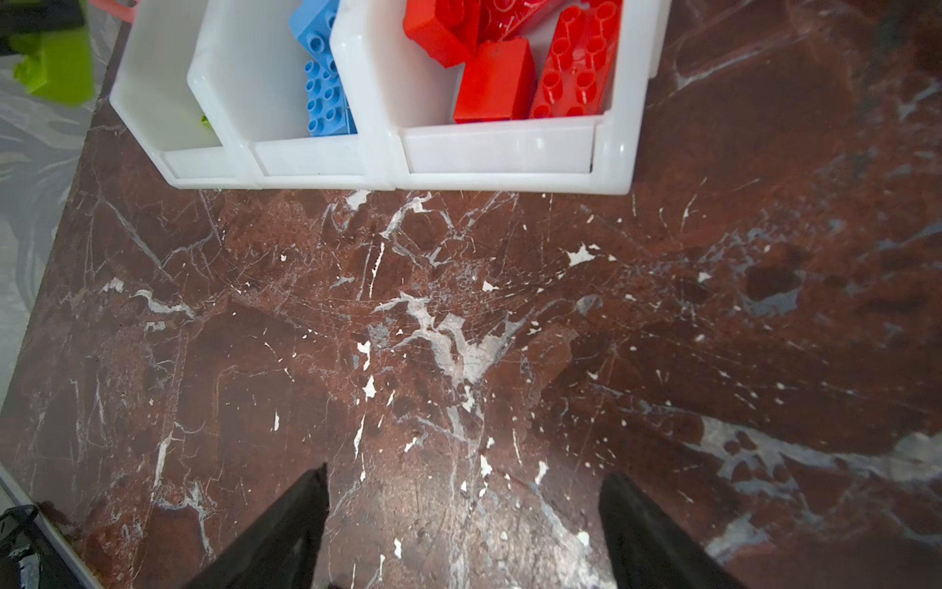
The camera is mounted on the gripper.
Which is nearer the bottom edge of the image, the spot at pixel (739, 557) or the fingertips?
The spot at pixel (739, 557) is nearer the bottom of the image than the fingertips.
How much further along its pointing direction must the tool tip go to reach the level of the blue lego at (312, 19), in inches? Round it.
7 in ahead.
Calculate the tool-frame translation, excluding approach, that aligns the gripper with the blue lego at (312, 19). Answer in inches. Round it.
To center the blue lego at (312, 19) on the tool axis, the gripper moves 3 in left and 5 in up.
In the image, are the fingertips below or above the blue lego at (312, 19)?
The fingertips appear below the blue lego at (312, 19) in the image.
